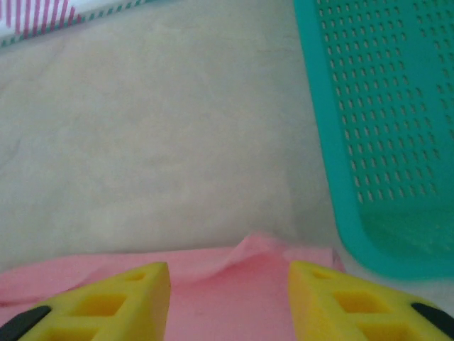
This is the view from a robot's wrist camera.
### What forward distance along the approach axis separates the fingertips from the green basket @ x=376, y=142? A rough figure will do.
7 inches

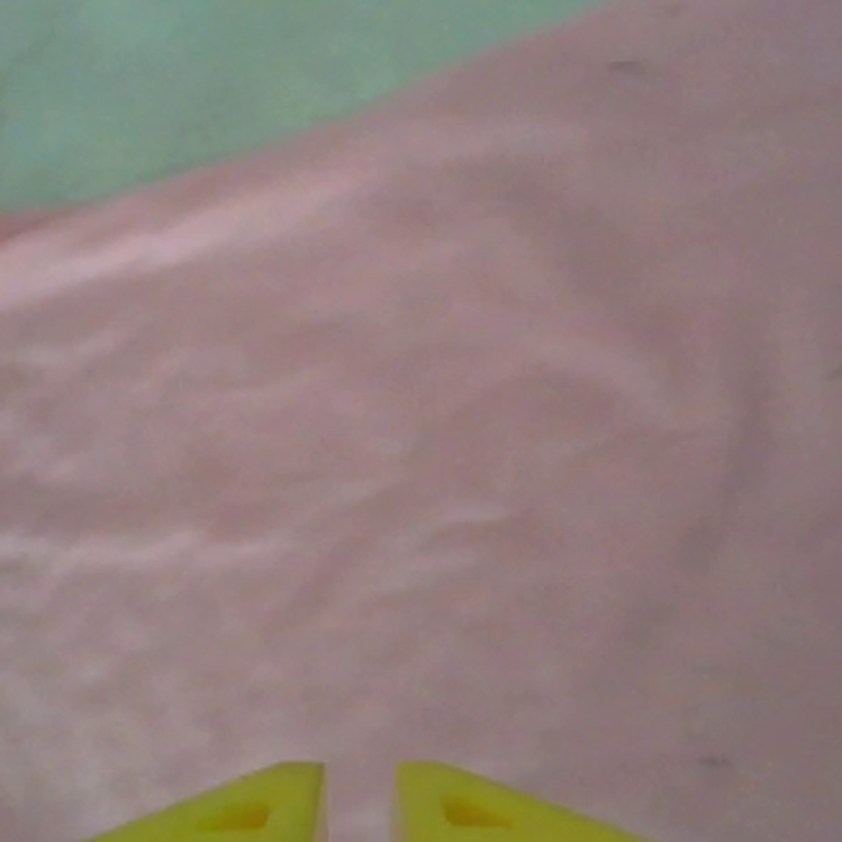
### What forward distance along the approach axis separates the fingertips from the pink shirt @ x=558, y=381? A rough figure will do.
5 inches

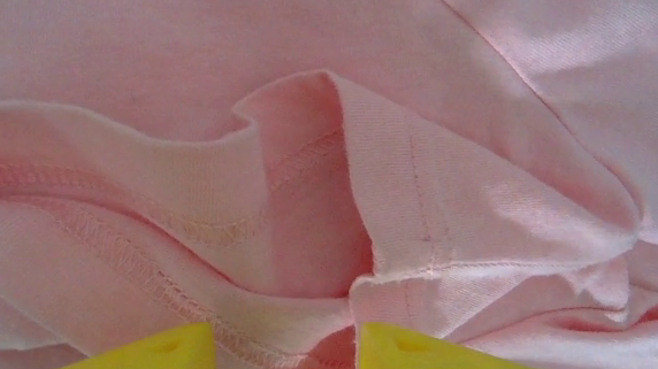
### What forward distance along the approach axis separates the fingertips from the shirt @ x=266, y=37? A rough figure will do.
2 inches

